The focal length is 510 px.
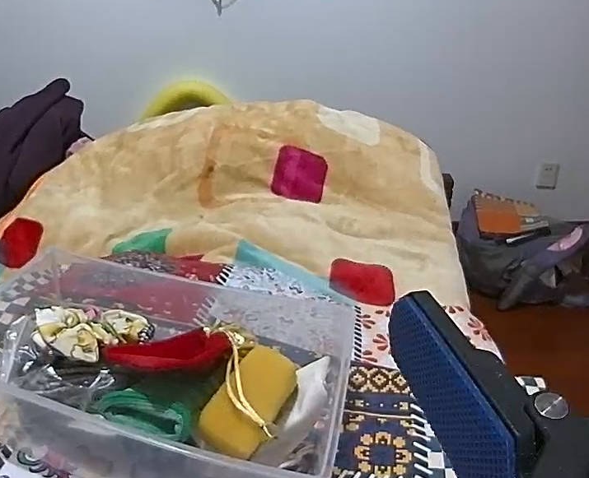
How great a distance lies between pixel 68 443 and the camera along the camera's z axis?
0.266m

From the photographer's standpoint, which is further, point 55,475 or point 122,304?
point 122,304

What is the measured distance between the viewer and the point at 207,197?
798mm

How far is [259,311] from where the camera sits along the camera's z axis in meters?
0.399

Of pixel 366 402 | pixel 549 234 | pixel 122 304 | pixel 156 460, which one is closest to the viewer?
pixel 156 460

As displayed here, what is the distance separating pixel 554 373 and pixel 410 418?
1062mm

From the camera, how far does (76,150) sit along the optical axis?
3.197 ft

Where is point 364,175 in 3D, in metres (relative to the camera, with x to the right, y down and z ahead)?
(0.118, -0.102, 0.843)

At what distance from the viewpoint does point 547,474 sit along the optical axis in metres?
0.064

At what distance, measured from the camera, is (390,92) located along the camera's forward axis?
1.591 meters

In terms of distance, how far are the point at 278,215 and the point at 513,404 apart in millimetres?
671

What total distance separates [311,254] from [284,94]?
1027 millimetres

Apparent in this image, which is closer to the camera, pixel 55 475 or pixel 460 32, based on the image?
pixel 55 475

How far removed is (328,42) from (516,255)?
0.867 metres

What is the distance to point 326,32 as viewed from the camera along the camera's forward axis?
59.17 inches

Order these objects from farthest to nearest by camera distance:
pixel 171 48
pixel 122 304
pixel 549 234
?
pixel 171 48 → pixel 549 234 → pixel 122 304

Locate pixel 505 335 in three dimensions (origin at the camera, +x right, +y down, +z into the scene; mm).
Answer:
(607, 285, 1348)

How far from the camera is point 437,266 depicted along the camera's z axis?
73.6cm

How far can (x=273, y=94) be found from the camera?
5.267 ft

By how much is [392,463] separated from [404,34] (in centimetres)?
143.1

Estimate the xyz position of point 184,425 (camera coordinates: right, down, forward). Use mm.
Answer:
(-56, 105, 264)

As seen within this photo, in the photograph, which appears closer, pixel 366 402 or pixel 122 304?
pixel 366 402

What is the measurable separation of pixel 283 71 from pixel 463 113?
0.621 m
